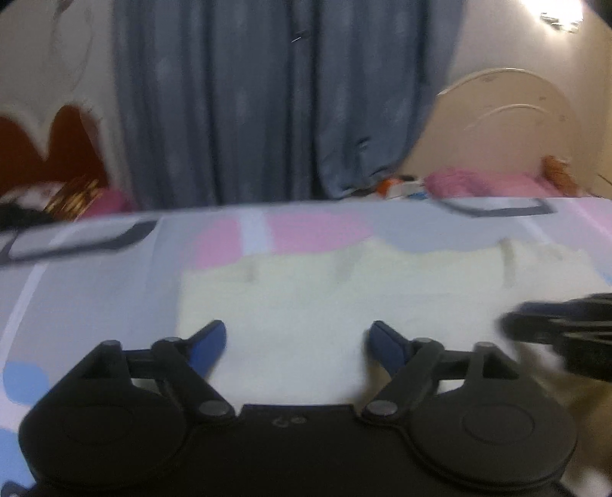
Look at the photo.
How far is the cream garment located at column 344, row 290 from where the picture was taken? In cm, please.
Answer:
About 18.8cm.
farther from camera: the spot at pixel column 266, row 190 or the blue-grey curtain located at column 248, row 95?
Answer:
The spot at pixel column 266, row 190.
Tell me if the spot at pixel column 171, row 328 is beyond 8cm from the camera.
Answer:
Yes.
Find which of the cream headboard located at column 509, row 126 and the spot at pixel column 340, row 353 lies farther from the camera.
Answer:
The cream headboard located at column 509, row 126.
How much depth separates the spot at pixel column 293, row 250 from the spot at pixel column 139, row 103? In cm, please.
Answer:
About 58.3cm.
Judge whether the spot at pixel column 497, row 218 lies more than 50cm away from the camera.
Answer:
No.
